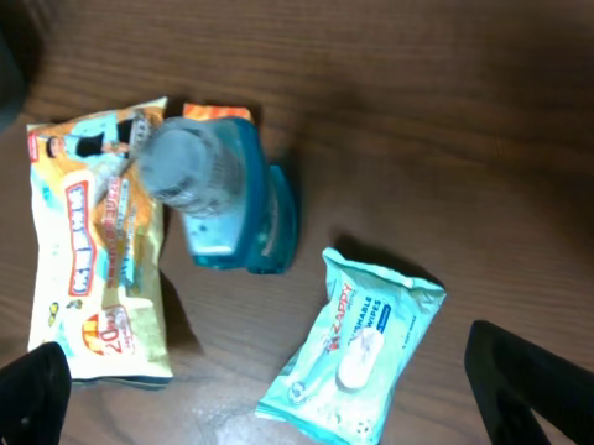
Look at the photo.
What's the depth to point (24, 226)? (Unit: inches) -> 12.9
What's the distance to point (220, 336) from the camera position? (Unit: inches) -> 11.6
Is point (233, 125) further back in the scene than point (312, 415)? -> Nope
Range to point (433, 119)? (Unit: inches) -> 11.8
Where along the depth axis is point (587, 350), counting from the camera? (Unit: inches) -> 10.5
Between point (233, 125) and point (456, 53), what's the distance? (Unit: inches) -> 8.2
